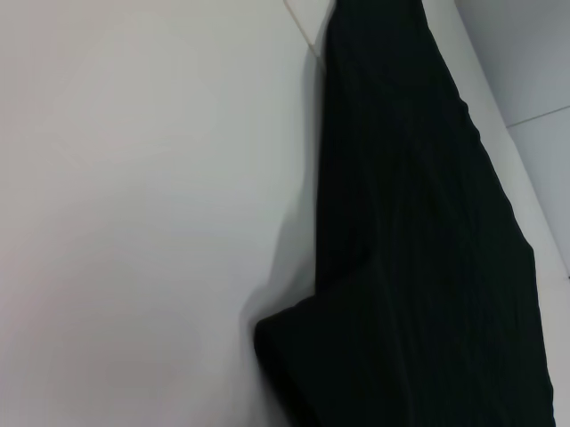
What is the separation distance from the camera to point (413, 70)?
1.593 ft

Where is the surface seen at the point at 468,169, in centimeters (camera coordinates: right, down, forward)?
(19.6, -4.9, 56.5)

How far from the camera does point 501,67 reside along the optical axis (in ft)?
3.025

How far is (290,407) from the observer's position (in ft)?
0.671

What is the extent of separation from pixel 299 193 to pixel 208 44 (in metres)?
0.078

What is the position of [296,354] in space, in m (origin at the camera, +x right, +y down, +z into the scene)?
(0.007, 0.052, 0.205)

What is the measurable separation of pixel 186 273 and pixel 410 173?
26.1 cm

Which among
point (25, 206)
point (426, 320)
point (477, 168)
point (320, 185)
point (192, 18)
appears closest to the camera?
point (25, 206)

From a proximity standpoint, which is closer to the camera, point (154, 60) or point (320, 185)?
point (154, 60)

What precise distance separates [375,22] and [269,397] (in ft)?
1.055

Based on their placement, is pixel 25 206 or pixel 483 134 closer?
pixel 25 206

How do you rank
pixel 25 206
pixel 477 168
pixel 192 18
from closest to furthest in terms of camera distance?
pixel 25 206, pixel 192 18, pixel 477 168

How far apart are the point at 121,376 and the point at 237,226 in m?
0.077

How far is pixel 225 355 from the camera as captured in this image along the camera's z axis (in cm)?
18.2

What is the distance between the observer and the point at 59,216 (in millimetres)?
142

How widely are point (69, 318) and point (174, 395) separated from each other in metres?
0.041

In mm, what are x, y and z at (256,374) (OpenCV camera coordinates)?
(-8, 56, 193)

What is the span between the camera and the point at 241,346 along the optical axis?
0.625ft

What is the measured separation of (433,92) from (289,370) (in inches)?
15.63

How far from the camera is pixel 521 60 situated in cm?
90.8

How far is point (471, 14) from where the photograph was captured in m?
0.871

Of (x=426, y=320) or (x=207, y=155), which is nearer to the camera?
(x=207, y=155)

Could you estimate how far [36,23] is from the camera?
0.153m
